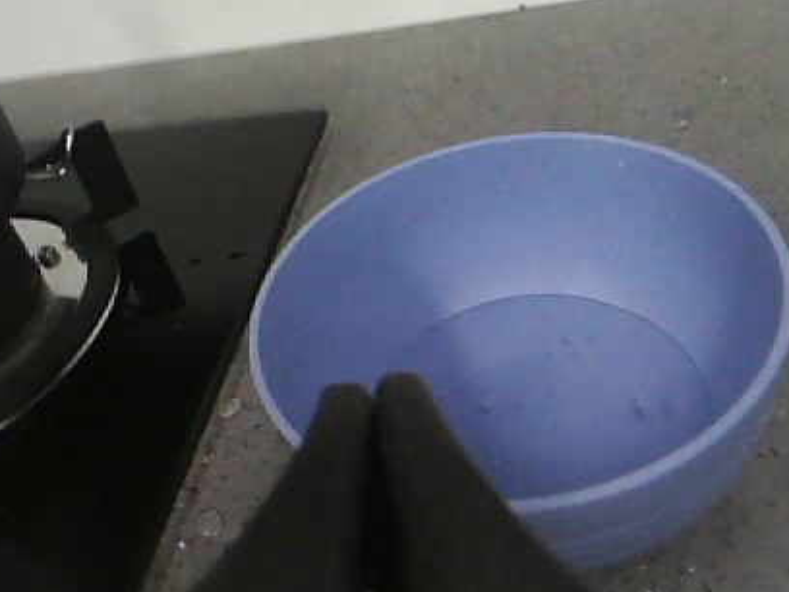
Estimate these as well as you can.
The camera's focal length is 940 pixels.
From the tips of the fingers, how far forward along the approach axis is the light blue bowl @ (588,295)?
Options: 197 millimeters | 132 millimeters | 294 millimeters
197 millimeters
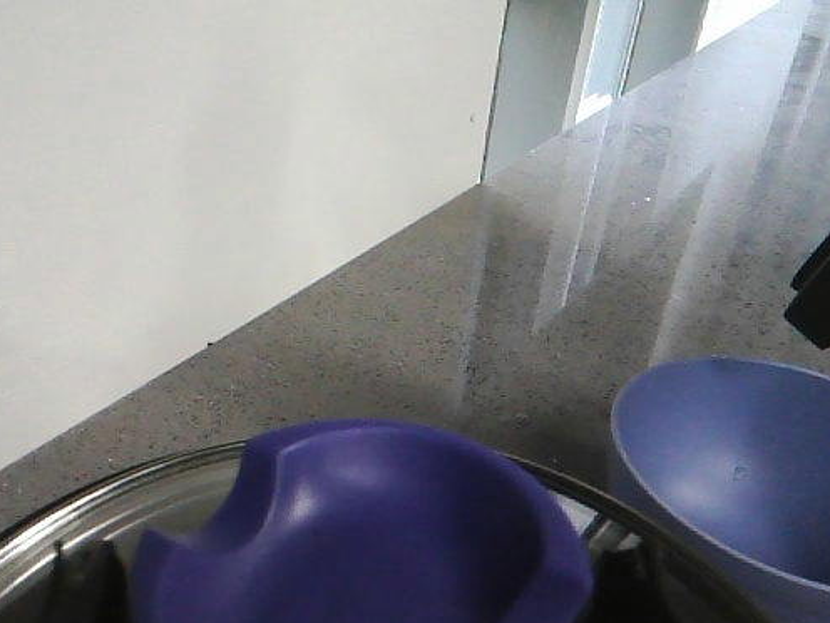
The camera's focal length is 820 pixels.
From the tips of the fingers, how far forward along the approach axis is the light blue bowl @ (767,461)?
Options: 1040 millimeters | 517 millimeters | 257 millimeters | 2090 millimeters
257 millimeters
